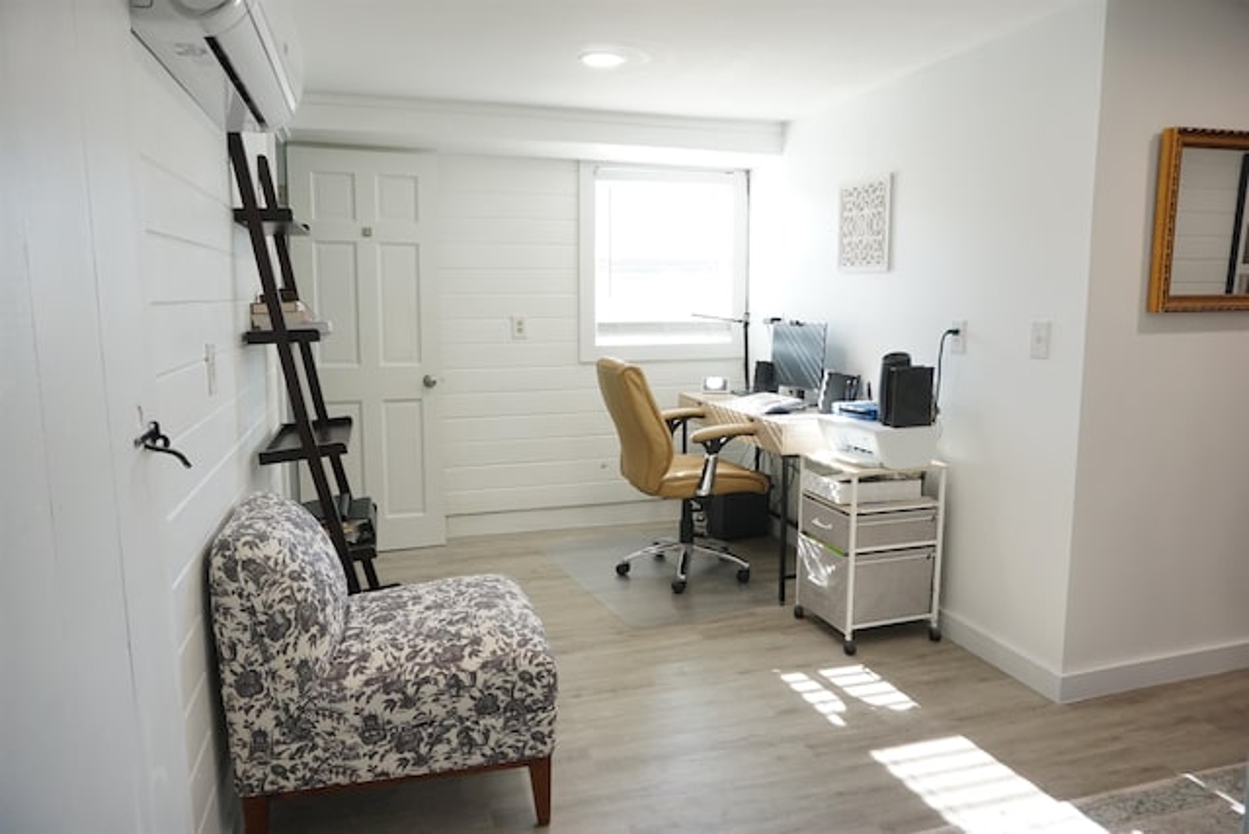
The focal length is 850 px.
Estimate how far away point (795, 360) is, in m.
4.18
